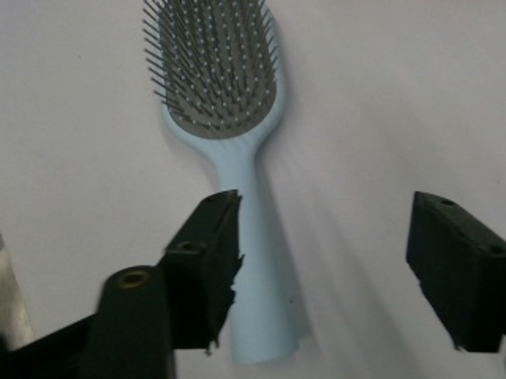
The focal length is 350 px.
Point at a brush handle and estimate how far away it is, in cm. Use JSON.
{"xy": [261, 324], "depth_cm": 15.9}
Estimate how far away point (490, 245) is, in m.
0.07
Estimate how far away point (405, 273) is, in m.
0.18
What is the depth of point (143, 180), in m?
0.20
